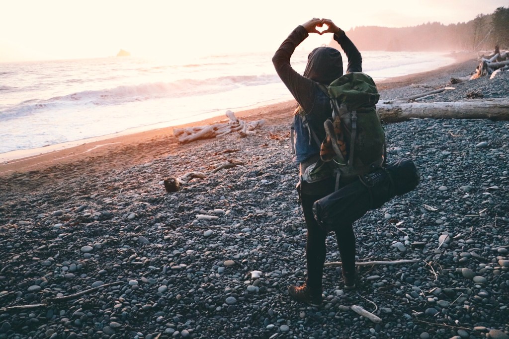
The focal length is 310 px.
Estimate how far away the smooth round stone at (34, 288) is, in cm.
396.9
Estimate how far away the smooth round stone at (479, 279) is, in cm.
341.4
